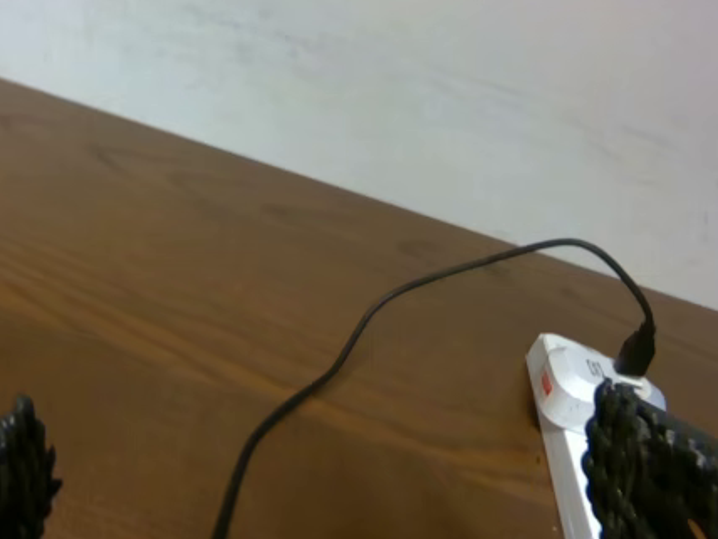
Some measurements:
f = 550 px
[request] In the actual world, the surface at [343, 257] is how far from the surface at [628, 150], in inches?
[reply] Around 12.4 inches.
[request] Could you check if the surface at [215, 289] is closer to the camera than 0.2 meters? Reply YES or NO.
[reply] NO.
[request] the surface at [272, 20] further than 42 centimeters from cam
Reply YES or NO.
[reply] YES.
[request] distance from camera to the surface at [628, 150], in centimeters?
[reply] Around 57.1 centimeters.
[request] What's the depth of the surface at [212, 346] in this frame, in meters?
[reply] Around 0.348 meters.
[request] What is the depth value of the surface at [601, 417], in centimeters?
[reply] Around 9.4 centimeters.
